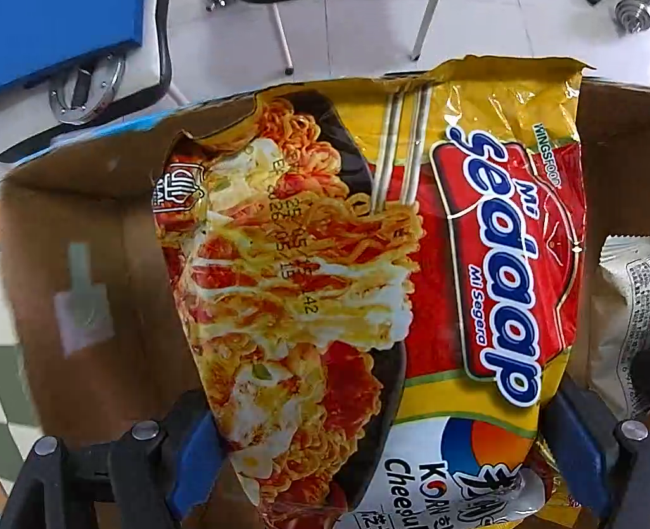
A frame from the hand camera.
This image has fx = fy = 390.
Prompt: Please compute the straight-line distance between the surface at 334,341 and the open cardboard box @ 67,217. [cm]
Response: I get 15.4 cm.

Prompt: When you look at this picture and think about how far things are from the camera, which would you say is nearer, the open cardboard box @ 67,217 or the surface at 504,485?
Response: Looks like the surface at 504,485.

Prompt: How far off is the surface at 287,174 from whoever took this picture? [cm]
Response: Roughly 8.5 cm from the viewpoint.

Prompt: Need depth of the surface at 477,163 from the camera. [cm]
Response: 8.2 cm, roughly.

Prompt: How far is the surface at 542,235 away from the surface at 504,485? [cm]
Response: Around 6.4 cm.

Prompt: In this photo, does the surface at 222,242 lie less than 20 cm from the point the shot was taken from? True or false?
Response: true

Prompt: Work out how far the surface at 334,341 is from the camera's viewpoint. [cm]
Response: Approximately 8.3 cm.

